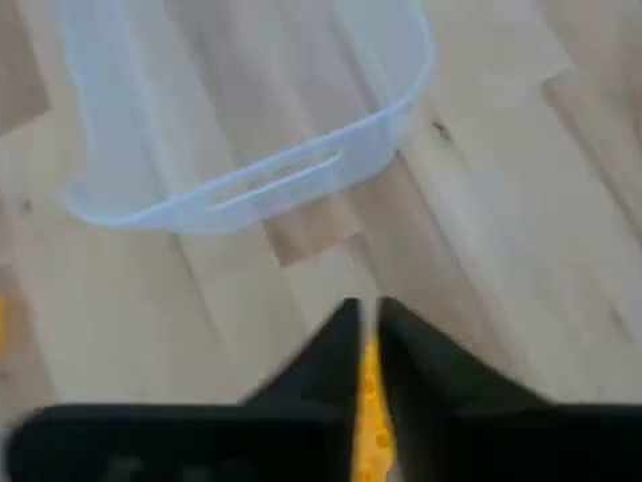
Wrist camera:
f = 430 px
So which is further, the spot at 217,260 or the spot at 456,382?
spot at 217,260

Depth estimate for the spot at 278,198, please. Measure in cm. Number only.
21.8

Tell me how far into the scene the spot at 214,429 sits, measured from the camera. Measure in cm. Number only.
3.4

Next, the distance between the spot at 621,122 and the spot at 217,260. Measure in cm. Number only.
20.6

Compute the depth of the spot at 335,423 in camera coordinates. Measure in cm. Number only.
3.4

